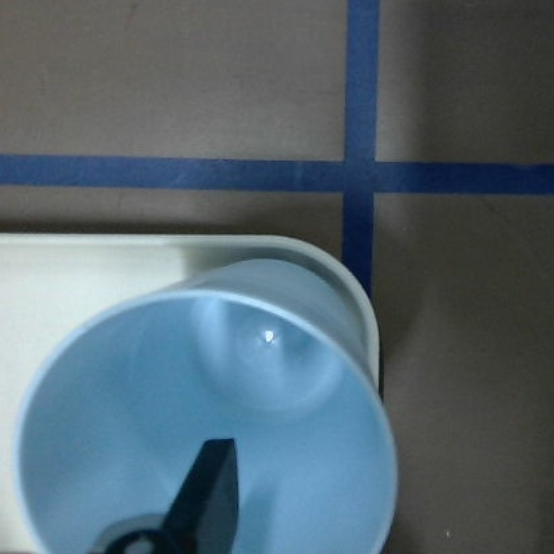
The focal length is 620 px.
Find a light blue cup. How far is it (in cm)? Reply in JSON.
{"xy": [248, 353], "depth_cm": 20.4}
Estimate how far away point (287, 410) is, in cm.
20.5
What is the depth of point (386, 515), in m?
0.13
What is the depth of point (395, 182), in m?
0.20
